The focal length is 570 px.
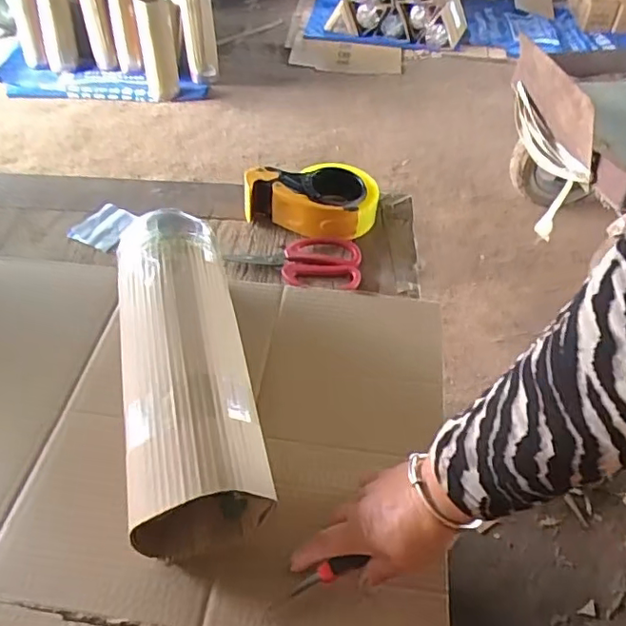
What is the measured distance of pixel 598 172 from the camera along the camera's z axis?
1.29 meters

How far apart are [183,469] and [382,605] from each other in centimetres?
19.7

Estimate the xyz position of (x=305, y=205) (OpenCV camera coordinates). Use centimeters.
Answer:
(-0.9, -13.7, 72.6)

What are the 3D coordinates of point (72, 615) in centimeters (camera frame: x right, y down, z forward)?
(-18.8, 23.6, 44.3)

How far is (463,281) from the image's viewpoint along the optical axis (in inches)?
67.80

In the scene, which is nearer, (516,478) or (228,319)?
(516,478)

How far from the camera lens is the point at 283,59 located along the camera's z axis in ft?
7.98

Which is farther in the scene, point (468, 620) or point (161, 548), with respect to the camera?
point (468, 620)

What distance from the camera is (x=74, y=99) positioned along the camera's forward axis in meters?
1.96

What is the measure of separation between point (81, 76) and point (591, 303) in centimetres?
217.1

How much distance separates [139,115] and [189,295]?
5.396ft

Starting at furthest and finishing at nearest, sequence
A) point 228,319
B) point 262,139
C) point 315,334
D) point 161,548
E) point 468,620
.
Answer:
1. point 262,139
2. point 468,620
3. point 315,334
4. point 228,319
5. point 161,548

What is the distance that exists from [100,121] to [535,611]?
6.122 ft

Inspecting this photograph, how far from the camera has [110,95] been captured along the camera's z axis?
79.26 inches

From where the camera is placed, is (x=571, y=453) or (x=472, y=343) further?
(x=472, y=343)

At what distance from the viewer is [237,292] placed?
26.07 inches

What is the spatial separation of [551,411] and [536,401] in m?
0.01

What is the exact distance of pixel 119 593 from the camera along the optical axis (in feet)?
1.49

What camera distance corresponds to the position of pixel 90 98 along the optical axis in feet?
6.64

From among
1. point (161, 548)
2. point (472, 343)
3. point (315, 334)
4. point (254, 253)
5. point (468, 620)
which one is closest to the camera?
point (161, 548)

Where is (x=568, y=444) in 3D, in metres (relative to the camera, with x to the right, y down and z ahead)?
(0.150, 0.077, 0.332)

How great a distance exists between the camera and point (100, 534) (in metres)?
0.49

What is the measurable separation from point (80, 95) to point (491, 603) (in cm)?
199.2
